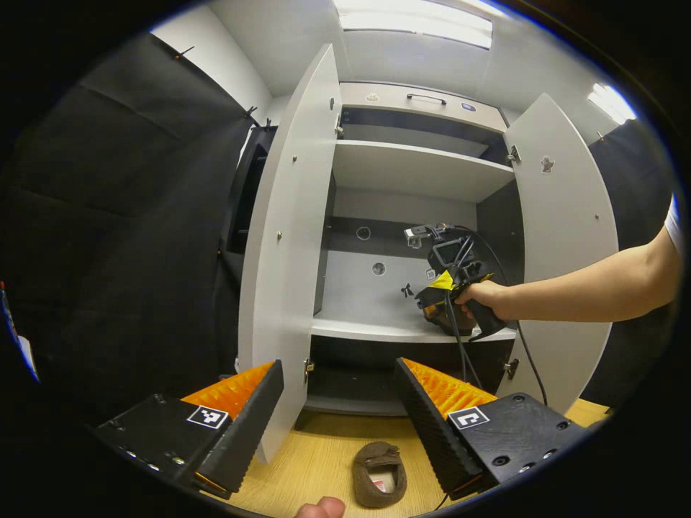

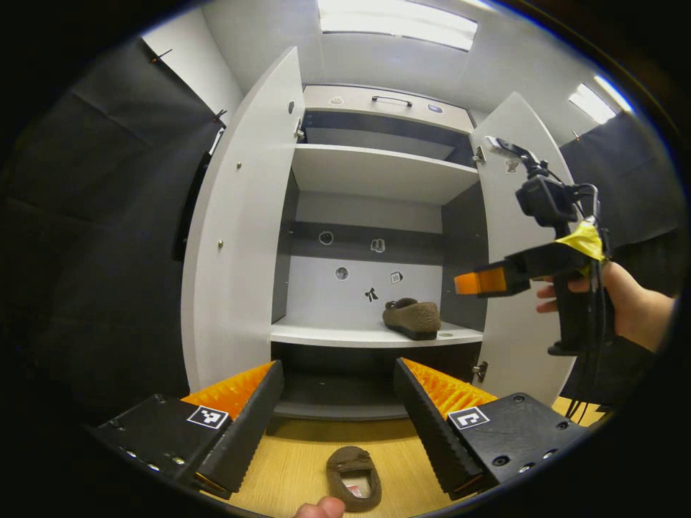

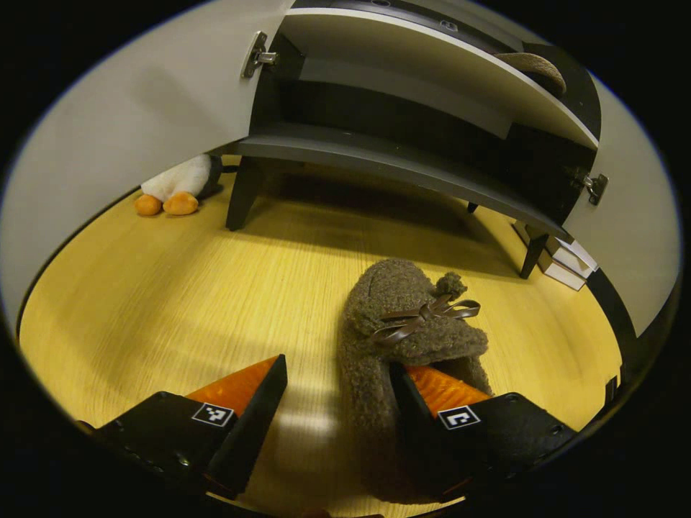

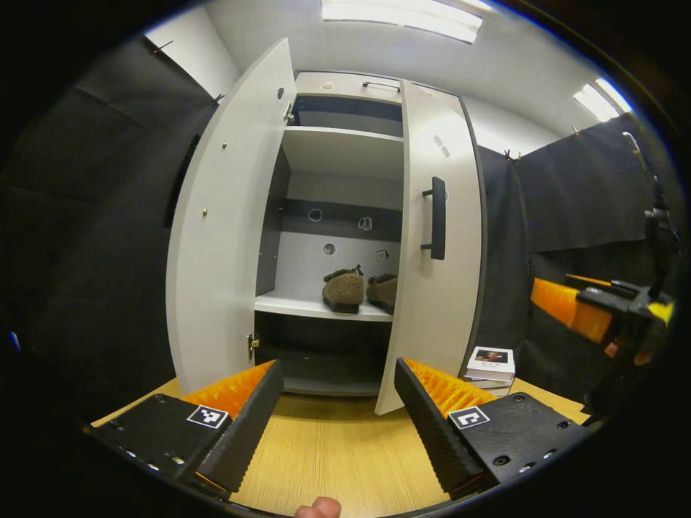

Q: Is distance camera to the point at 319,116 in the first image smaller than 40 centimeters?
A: Yes
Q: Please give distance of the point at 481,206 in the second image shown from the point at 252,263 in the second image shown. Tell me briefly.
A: Somewhere around 52.7 centimeters.
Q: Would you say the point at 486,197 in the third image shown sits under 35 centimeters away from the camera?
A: Yes
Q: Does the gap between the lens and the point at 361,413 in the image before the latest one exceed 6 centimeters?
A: Yes
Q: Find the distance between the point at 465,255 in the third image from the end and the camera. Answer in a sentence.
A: I'd estimate 56.4 centimeters.
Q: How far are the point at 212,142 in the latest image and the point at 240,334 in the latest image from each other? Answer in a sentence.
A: It's about 34.2 centimeters.
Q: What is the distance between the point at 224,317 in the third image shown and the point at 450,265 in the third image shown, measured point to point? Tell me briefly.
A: Estimated: 26.5 centimeters.
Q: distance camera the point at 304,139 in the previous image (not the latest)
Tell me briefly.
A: About 20.6 centimeters from the camera.
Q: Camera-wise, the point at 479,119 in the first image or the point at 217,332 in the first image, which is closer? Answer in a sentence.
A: The nearer one is the point at 479,119 in the first image.
